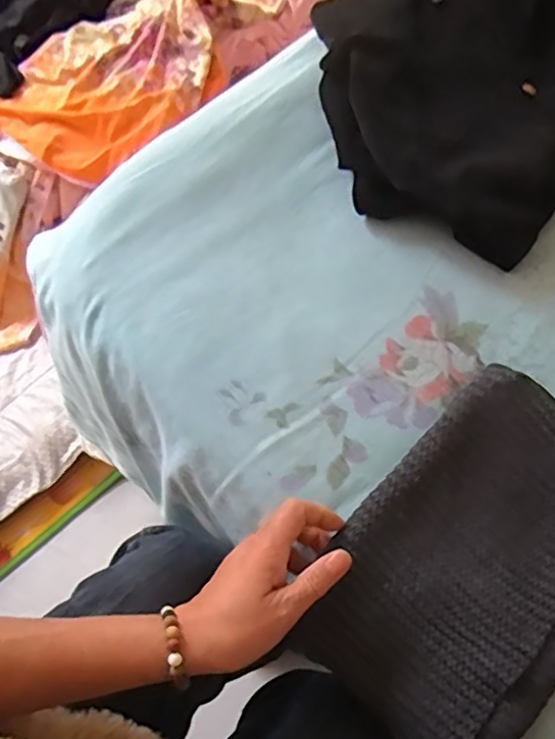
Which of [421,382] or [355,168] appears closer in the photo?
[421,382]

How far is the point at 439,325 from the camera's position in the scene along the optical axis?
1.720 ft

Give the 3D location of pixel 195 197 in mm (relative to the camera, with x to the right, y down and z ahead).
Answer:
(-69, -142, 589)

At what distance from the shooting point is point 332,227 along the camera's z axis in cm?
57.4

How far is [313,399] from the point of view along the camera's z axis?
1.628ft

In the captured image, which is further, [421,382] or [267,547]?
[421,382]

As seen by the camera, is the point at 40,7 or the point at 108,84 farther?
the point at 40,7

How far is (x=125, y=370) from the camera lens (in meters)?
0.544

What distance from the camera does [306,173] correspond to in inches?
23.82

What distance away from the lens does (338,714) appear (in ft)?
1.386

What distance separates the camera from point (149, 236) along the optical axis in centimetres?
57.8

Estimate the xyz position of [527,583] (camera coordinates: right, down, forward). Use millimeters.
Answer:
(181, 155, 408)

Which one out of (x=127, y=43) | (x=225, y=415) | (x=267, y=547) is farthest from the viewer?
(x=127, y=43)

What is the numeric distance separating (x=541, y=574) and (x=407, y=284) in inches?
10.41

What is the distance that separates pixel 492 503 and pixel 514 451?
0.141 feet

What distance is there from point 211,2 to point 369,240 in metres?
0.732

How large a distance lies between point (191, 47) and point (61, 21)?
263 millimetres

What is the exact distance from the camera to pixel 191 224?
1.887 ft

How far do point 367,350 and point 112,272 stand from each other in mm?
232

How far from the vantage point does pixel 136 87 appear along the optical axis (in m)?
1.059

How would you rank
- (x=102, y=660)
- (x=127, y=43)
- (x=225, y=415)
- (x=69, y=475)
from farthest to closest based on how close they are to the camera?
(x=127, y=43) > (x=69, y=475) > (x=225, y=415) > (x=102, y=660)

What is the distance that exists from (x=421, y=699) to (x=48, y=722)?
0.251 metres

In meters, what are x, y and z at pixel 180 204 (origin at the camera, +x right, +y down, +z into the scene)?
(-0.081, -0.135, 0.583)
